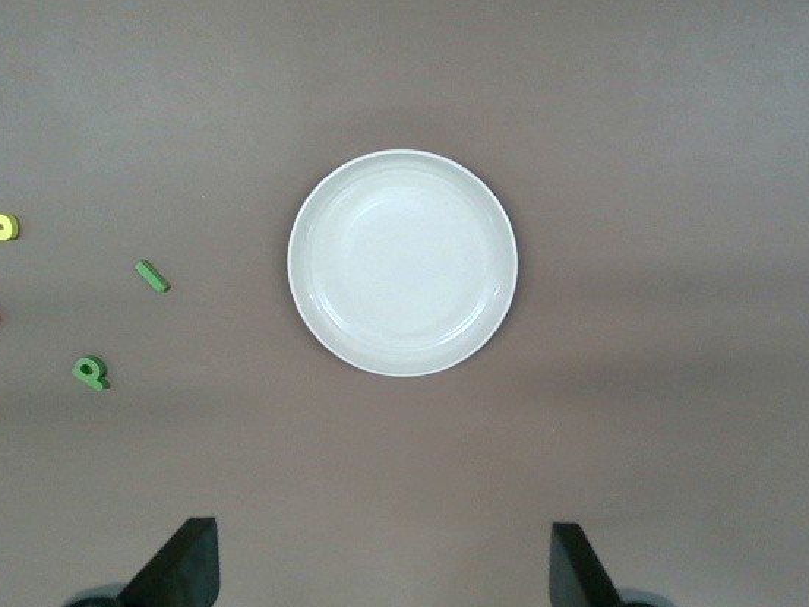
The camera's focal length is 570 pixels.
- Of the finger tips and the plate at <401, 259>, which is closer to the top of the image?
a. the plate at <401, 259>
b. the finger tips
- a
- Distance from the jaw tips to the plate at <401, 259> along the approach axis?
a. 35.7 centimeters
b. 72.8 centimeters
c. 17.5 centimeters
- a
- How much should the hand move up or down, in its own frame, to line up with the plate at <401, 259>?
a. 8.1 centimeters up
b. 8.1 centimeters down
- a
